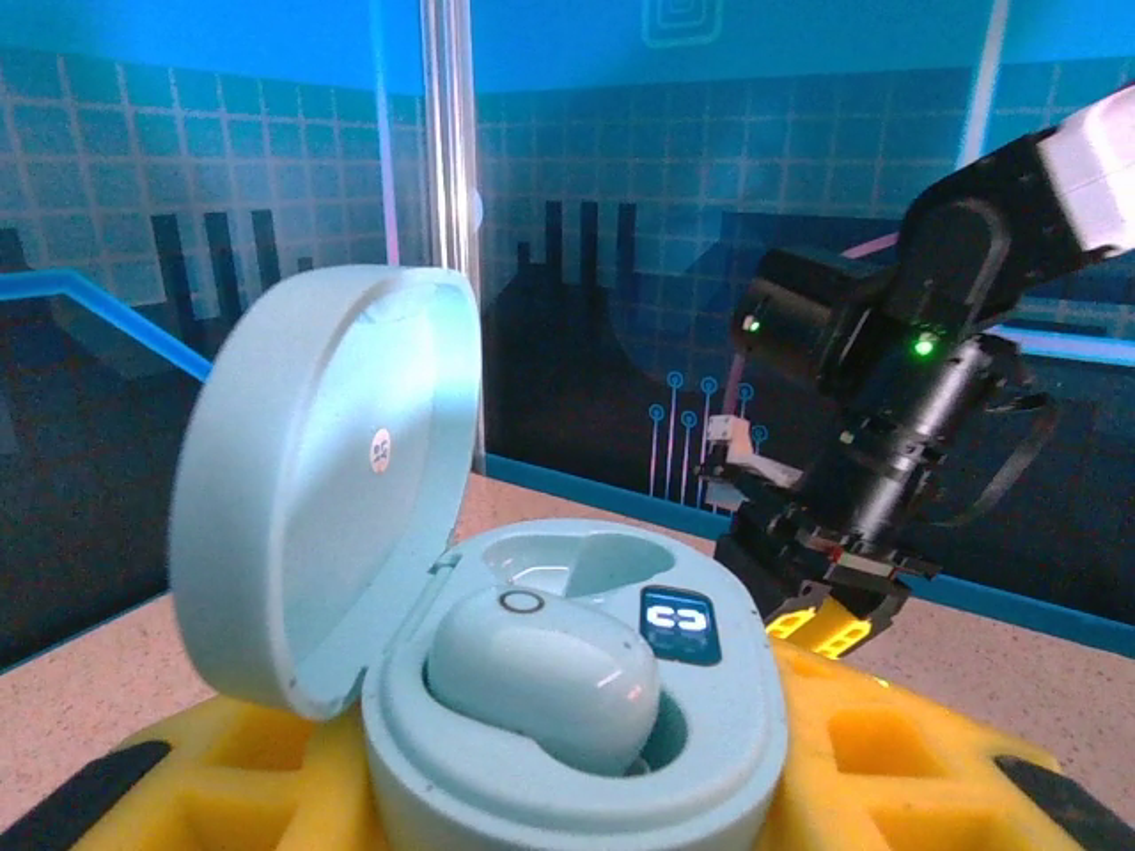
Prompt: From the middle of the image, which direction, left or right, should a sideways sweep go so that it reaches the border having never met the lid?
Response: Right.

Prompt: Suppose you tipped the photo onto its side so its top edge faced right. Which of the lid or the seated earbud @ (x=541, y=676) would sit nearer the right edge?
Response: The lid.

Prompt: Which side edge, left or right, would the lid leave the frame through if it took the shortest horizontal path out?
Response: Left.

